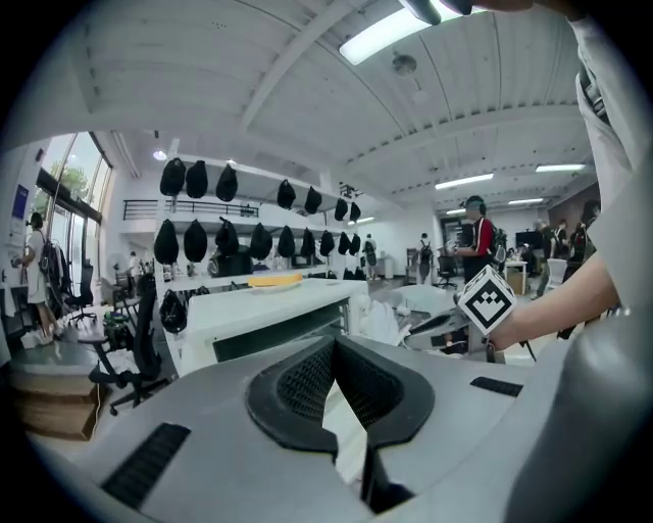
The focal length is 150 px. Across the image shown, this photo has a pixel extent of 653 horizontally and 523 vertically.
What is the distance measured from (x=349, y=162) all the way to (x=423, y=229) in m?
3.176

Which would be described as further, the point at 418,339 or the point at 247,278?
the point at 247,278

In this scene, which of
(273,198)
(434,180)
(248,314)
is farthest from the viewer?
(434,180)

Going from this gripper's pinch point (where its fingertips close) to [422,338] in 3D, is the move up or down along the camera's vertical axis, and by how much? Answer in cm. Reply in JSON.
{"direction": "down", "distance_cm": 8.5}

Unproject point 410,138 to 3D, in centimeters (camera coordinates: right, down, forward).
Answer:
(119.0, -182.6, 178.9)

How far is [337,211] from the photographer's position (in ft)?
5.687

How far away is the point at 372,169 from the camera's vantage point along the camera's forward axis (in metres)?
2.818

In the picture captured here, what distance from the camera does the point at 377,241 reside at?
207.76 inches

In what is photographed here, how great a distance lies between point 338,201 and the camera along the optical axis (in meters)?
1.748

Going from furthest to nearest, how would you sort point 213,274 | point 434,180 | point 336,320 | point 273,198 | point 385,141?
point 434,180
point 385,141
point 273,198
point 213,274
point 336,320

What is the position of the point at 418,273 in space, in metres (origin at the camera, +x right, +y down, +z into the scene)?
(2.589, 0.366, 4.177)

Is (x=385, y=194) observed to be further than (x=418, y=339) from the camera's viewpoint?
Yes

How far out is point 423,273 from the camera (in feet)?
13.271

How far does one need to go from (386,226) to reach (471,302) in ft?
17.265

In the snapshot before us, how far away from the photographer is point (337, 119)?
1594mm

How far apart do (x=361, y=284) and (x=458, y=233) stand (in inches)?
263.89

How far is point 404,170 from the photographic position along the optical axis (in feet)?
9.221

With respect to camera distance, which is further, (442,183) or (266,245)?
(442,183)

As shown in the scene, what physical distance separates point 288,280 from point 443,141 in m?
3.080

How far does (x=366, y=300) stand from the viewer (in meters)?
0.418

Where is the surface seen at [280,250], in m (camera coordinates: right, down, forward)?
(-0.416, -0.083, 1.230)

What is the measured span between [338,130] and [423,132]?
1246 millimetres

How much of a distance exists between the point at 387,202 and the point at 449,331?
433.4 centimetres

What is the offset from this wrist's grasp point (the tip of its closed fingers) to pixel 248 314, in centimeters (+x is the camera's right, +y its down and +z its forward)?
(-13.7, 3.0, 10.8)

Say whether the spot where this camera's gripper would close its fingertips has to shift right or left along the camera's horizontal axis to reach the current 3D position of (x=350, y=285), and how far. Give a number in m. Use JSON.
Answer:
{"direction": "right", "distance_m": 0.046}

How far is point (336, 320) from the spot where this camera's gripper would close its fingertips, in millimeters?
316

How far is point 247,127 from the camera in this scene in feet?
4.454
